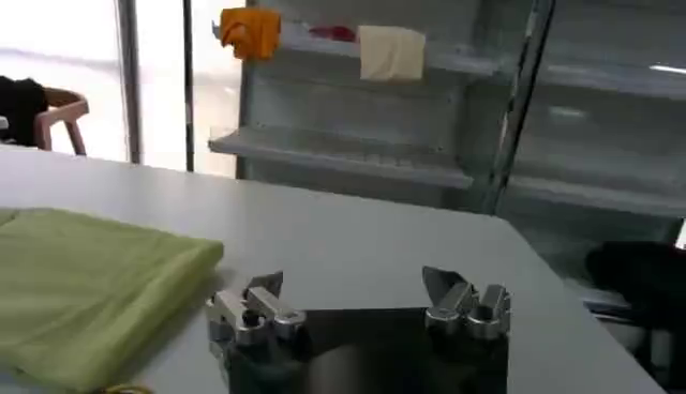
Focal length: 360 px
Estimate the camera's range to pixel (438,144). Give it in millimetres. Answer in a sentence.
Looking through the camera, pixel (438,144) is about 1511 mm away.
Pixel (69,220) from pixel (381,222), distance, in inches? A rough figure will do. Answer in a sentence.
From pixel (69,220) to pixel (381,222) it is 16 in.
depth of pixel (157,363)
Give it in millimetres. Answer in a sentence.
Pixel (157,363) lies at roughly 260 mm from the camera.
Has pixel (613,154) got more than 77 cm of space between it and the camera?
Yes.
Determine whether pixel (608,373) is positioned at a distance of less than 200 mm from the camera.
No.
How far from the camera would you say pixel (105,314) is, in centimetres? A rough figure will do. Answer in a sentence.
In camera coordinates, pixel (105,314) has a depth of 29 cm.
